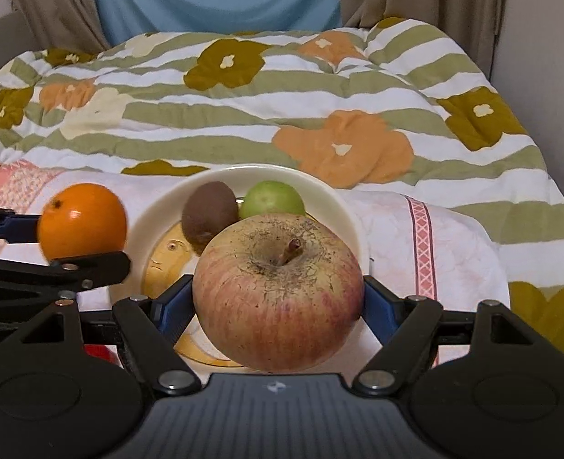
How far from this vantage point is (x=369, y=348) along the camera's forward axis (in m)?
0.218

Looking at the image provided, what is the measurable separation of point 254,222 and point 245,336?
0.045 m

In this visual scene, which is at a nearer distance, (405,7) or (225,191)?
(225,191)

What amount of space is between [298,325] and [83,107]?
1.050 m

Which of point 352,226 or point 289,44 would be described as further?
point 289,44

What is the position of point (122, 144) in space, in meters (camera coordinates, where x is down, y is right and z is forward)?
(-0.201, -0.391, 0.750)

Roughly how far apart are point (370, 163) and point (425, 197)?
122 mm

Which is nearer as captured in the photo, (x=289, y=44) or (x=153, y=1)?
(x=289, y=44)

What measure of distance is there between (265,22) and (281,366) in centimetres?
147.0

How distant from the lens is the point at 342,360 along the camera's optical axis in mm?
214

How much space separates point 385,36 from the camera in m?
0.915

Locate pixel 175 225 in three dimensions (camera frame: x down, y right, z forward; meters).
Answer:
(-0.003, -0.097, 0.302)

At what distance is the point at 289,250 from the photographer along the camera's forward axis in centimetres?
12.2

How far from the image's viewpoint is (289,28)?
4.151 feet

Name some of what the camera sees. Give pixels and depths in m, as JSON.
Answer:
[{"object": "apple", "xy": [278, 290], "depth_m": 0.107}, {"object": "plate", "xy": [343, 211], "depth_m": 0.267}]

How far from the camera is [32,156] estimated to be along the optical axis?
2.556ft

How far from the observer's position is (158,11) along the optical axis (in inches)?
48.95

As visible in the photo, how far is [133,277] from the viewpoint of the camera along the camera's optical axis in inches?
10.15
